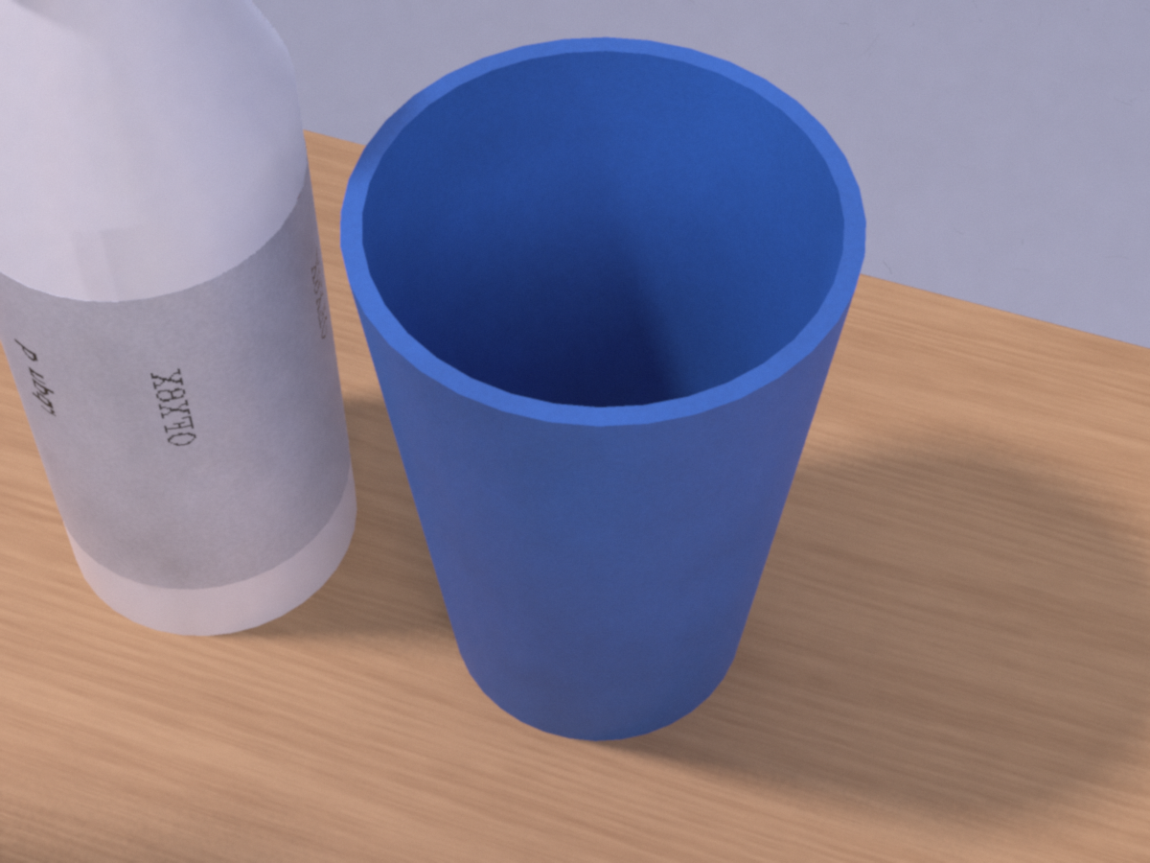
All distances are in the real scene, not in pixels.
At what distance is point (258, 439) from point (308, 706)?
5.4 centimetres

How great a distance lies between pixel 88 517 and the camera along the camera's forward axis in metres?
0.348

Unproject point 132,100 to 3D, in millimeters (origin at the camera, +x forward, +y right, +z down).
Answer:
(278, -58, -44)

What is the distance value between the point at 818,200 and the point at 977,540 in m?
0.102

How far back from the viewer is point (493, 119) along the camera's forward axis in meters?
0.314

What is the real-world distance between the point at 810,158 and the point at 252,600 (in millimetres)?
128

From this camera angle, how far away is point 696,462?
281 millimetres

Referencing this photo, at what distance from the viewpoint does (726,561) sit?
12.36 inches

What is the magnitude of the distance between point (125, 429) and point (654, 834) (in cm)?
10.8

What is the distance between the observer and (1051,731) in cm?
35.8

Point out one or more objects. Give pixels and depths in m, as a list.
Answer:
- cup [601, 295]: 0.346 m

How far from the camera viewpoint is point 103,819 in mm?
348

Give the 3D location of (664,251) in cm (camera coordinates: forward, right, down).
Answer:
(33.7, 1.4, -2.9)

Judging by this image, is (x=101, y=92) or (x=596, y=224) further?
(x=596, y=224)

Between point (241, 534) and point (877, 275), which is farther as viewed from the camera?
point (877, 275)

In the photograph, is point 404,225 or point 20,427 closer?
point 404,225

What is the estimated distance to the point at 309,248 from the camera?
320mm

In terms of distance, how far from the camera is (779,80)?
1.390 meters
